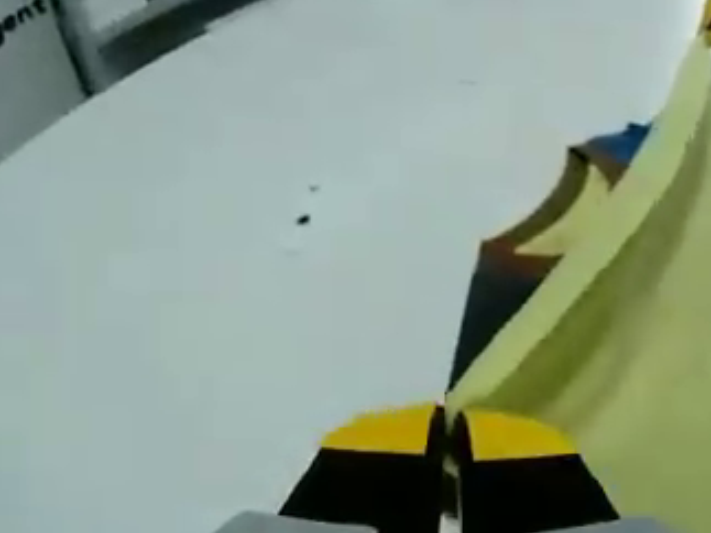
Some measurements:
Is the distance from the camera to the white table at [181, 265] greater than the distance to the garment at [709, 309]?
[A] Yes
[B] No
A
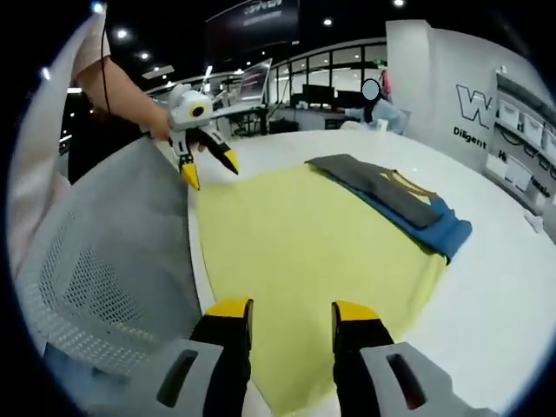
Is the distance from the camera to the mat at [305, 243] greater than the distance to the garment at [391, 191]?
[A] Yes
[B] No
B
